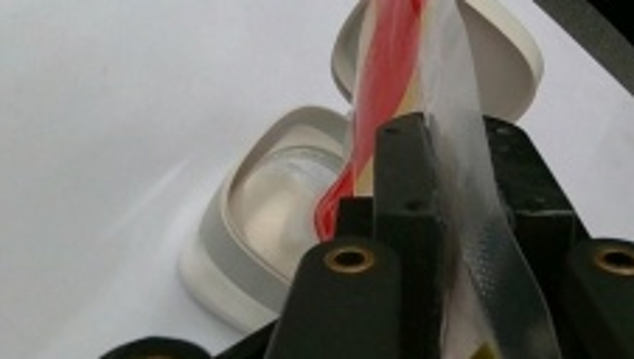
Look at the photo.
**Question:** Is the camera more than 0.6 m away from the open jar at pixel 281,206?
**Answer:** No.

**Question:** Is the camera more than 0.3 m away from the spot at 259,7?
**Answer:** Yes.

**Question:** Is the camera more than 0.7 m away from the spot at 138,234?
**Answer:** No.

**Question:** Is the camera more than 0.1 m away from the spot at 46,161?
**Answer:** Yes.

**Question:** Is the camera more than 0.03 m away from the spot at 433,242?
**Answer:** Yes.

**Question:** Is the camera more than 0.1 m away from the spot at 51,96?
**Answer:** Yes.

